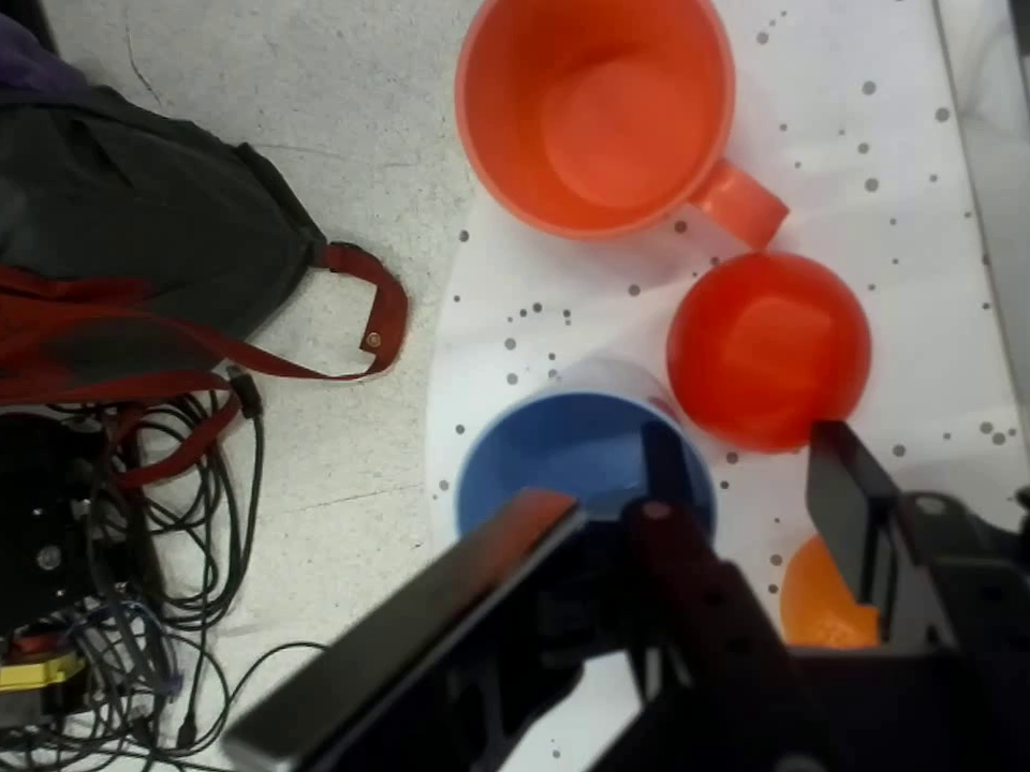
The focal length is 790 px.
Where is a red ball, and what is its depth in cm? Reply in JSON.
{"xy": [768, 349], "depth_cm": 16.6}
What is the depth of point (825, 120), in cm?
18.8
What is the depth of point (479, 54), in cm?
16.3
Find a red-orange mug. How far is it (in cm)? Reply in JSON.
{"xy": [614, 119], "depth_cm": 19.4}
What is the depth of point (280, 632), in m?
0.894
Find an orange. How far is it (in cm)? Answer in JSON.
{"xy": [815, 600], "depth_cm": 17.7}
